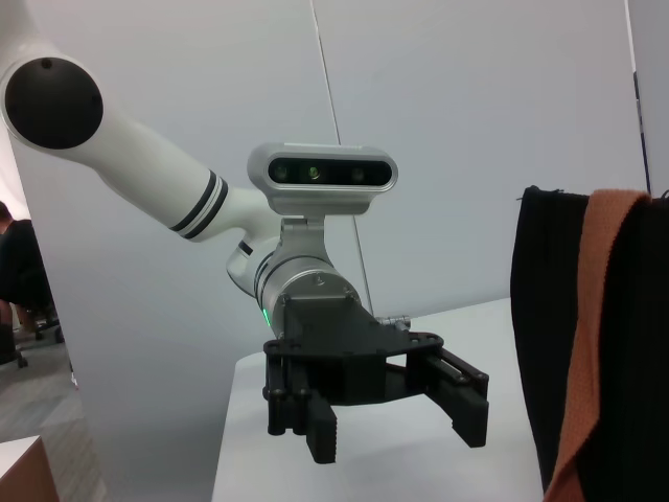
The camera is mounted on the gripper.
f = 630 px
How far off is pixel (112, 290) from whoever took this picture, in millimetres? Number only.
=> 811
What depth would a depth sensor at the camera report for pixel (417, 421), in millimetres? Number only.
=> 560
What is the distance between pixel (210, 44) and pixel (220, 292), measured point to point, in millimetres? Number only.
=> 311
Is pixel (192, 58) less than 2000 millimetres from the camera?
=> yes
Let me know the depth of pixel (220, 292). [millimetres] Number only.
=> 831
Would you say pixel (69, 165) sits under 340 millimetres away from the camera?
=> no
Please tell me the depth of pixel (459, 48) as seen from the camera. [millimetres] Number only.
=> 822
